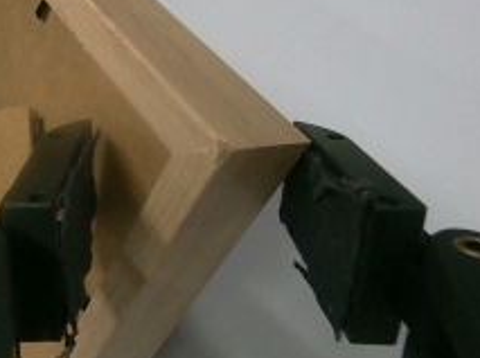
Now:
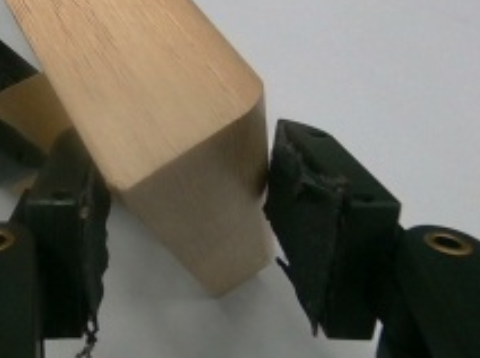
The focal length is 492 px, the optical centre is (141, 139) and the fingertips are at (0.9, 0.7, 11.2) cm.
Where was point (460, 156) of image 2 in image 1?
[479, 134]
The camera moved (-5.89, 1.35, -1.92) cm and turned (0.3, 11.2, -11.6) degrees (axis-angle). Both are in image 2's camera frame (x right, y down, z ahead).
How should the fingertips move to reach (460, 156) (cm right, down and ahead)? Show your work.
In image 1: (479, 134)
Lens distortion: small
Without the rotation = (479, 134) rotated by (-0.3, -11.2, 11.6) degrees = (348, 189)
Parallax in x = 348 - 460 = -112 px
Pixels from centre = 348 - 141 = 207 px
Depth = (focal length * move right - pixels from centre * move ahead) / parallax = (492 * (-5.89) - 207 * (-1.92)) / (-112) = (-2897.88 - (-397.44)) / (-112) = -2500.44 / (-112) = 22.3 cm
Right of the camera = (x - centre x) * depth / focal length = (460 - 141) * 22.3 / 492 = 14.5 cm
Down from the camera = (y - centre y) * depth / focal length = (156 - 139) * 22.3 / 492 = 0.8 cm
Offset = (right, down, depth) - fingertips = (14.5, 0.8, 22.3) - (0.9, 0.7, 11.2) = (13.6, 0.1, 11.1) cm
Is that point where the fingertips would close? no
